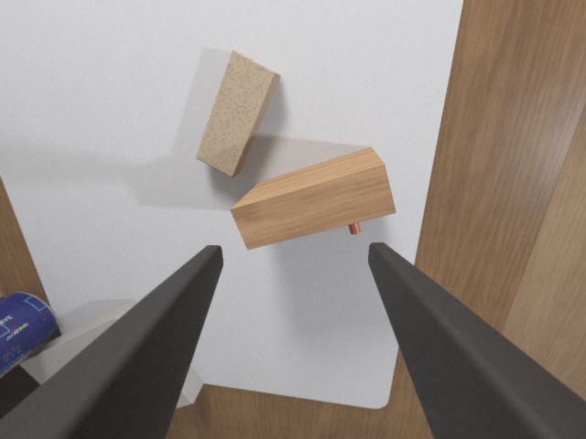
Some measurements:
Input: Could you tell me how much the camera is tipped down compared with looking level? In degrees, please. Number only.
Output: 67
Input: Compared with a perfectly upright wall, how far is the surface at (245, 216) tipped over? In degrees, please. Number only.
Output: 90
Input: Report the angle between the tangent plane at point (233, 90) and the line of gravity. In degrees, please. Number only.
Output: 90
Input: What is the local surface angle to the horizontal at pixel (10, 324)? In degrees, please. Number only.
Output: 90
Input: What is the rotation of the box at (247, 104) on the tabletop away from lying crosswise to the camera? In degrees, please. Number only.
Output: 63
